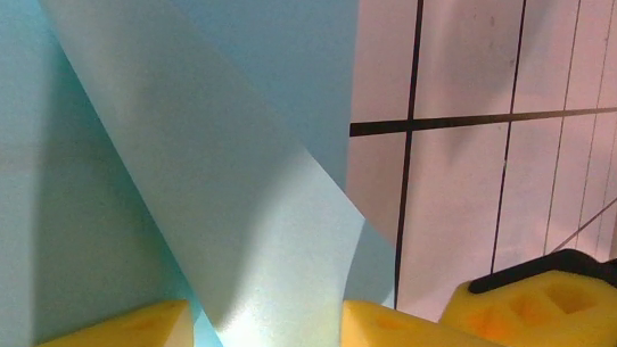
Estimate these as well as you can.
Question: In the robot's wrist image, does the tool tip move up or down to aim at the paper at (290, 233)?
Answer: up

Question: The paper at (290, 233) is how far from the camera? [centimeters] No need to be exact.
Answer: 9

